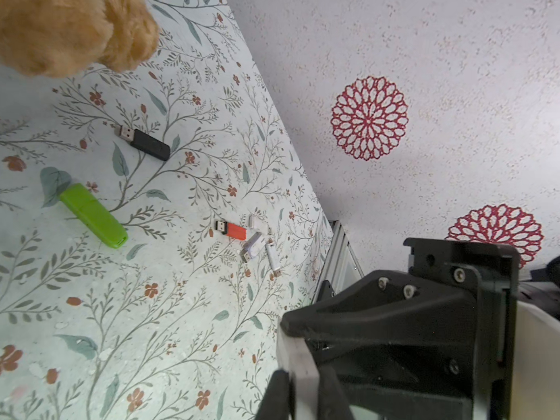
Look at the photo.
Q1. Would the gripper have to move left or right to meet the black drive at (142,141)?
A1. Left

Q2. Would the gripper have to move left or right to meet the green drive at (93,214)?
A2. Left

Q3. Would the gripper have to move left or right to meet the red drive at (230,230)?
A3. Left

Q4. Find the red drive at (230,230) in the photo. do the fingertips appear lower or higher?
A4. Lower

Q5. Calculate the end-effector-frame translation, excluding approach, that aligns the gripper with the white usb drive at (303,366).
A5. Left 0.2 cm, then up 0.8 cm

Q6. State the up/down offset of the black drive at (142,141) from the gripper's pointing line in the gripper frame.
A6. Up 3.8 cm

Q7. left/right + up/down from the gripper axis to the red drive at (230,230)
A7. Left 10.7 cm, then down 7.9 cm

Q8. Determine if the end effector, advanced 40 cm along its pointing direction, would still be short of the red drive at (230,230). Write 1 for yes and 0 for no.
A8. 0

